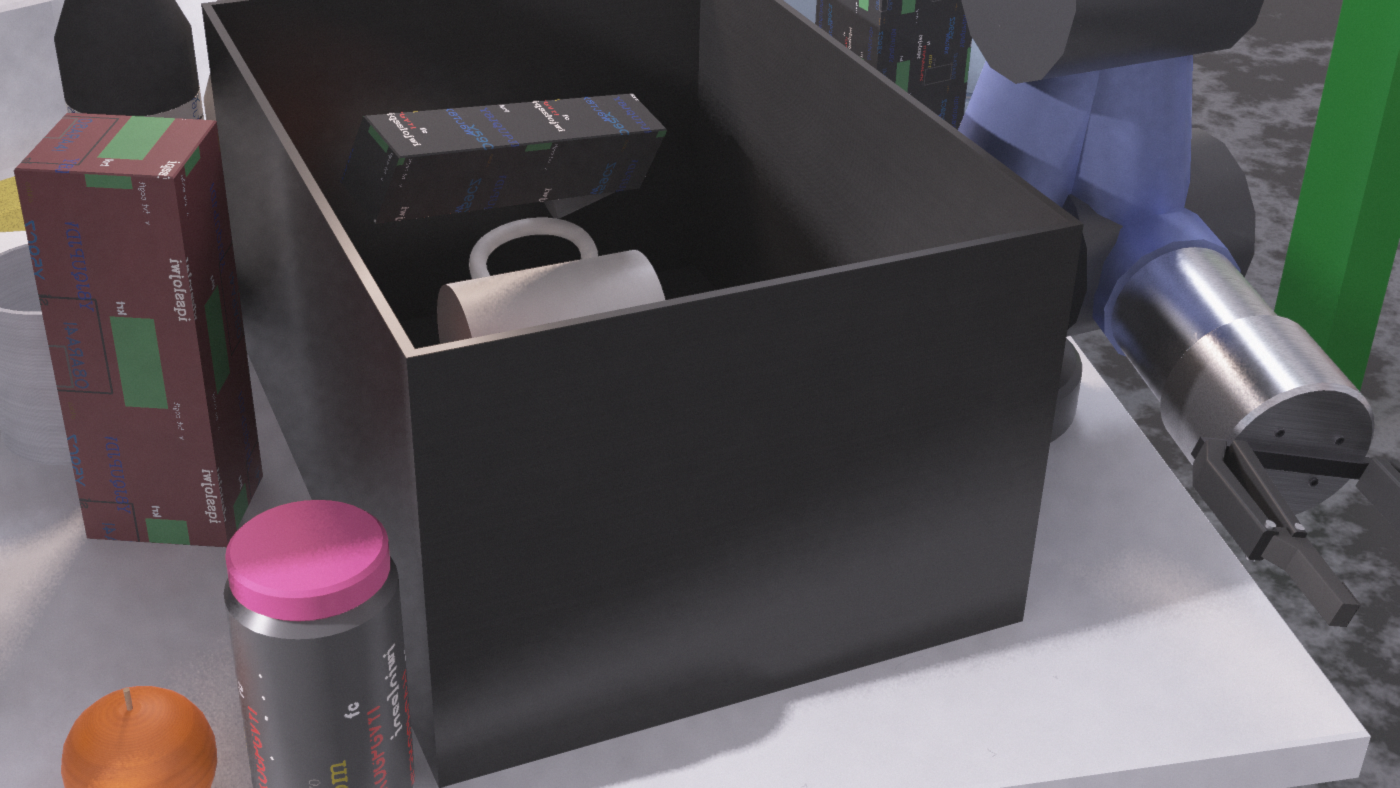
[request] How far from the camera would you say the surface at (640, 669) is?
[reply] 31.4 inches
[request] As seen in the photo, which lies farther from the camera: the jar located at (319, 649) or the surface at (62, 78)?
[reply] The surface at (62, 78)
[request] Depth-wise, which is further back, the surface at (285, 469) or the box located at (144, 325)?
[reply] The surface at (285, 469)
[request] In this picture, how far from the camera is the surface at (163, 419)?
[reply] 34.8 inches
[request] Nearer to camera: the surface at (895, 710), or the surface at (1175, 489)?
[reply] The surface at (895, 710)
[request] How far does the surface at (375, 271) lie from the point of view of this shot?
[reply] 43.1 inches
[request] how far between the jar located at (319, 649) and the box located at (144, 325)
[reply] 9.4 inches
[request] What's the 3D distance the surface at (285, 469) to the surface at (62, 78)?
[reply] 10.3 inches
